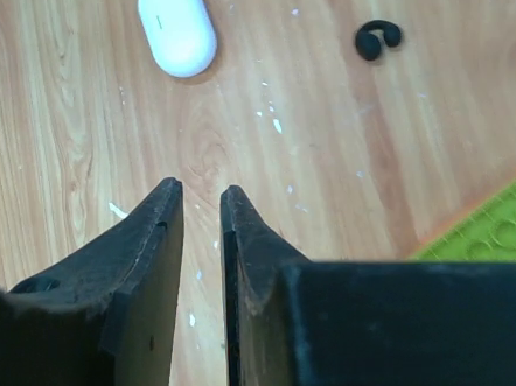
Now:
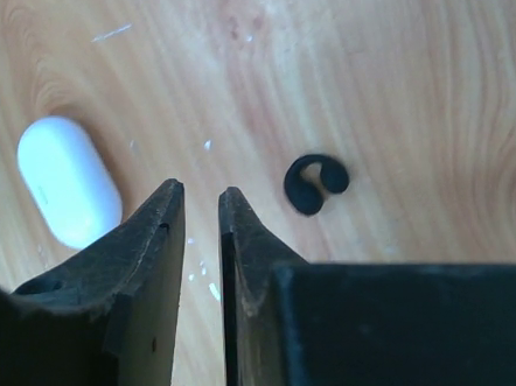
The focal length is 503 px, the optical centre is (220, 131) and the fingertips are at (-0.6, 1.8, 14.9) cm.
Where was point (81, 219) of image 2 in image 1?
[188, 42]
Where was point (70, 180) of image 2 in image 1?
[186, 13]
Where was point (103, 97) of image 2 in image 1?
out of view
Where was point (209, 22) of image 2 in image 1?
out of view
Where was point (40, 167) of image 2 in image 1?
[160, 1]
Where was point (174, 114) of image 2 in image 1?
out of view
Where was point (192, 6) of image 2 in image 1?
out of view
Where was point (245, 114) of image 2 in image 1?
out of view
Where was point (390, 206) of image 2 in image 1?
[426, 64]
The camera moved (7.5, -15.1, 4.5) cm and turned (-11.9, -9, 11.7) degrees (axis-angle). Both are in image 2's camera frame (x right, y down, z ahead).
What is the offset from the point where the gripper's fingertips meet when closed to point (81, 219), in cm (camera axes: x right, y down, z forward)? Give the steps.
Same point in image 1: (188, 42)
Lens distortion: small
Corrected for the turn = (188, 42) rotated by (11.9, 9, -11.7) degrees = (238, -70)
Shift in y = -70 - 219 = -289 px
Pixels from centre = -70 - 131 = -201 px
Depth = (focal length · move down - pixels from centre · move ahead) / shift = (503 · (-15.1) - (-201) · 4.5) / (-289) = (-7595.3 - (-904.5)) / (-289) = -6690.8 / (-289) = 23.2 cm
Right of the camera = (x - centre x) · depth / focal length = (81 - 220) · 23.2 / 503 = -6.4 cm
Down from the camera = (y - centre y) · depth / focal length = (219 - 131) · 23.2 / 503 = 4.1 cm
From the fingertips = (right, down, depth) - fingertips = (-6.4, 4.1, 23.2) - (-0.6, 1.8, 14.9) = (-5.8, 2.3, 8.3) cm
Would closing now pinch that exact spot? no
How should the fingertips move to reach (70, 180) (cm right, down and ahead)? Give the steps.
Same point in image 1: (186, 13)
Lens distortion: small
Corrected for the turn = (186, 13) rotated by (11.9, 9, -11.7) degrees = (229, -102)
Shift in y = -102 - 180 = -282 px
Pixels from centre = -102 - 131 = -233 px
Depth = (focal length · move down - pixels from centre · move ahead) / shift = (503 · (-15.1) - (-233) · 4.5) / (-282) = (-7595.3 - (-1048.5)) / (-282) = -6546.8 / (-282) = 23.2 cm
Right of the camera = (x - centre x) · depth / focal length = (70 - 220) · 23.2 / 503 = -6.9 cm
Down from the camera = (y - centre y) · depth / focal length = (180 - 131) · 23.2 / 503 = 2.3 cm
From the fingertips = (right, down, depth) - fingertips = (-6.9, 2.3, 23.2) - (-0.6, 1.8, 14.9) = (-6.3, 0.5, 8.3) cm
Would closing now pinch that exact spot? no
